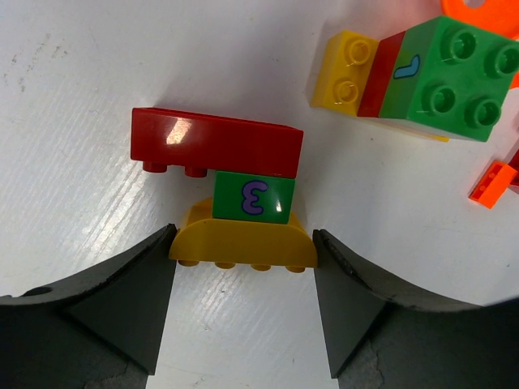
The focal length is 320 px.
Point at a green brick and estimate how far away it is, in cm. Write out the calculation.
Position in the image: (251, 198)
Edges: (214, 194), (291, 202)
Apparent size = √((291 − 214)² + (202 − 194)²) = 77 px
Real size ≈ 3.0 cm
Depth = focal length × real size / apparent size = 320 × 3.0 / 77 = 12.5 cm
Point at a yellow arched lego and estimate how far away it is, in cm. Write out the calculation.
Position in the image: (224, 242)
Edges: (179, 230), (310, 239)
Apparent size = √((310 − 179)² + (239 − 230)²) = 131 px
Real size ≈ 5.1 cm
Depth = focal length × real size / apparent size = 320 × 5.1 / 131 = 12.5 cm
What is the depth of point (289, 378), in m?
0.194
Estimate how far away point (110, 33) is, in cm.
13.3
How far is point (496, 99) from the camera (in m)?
0.101
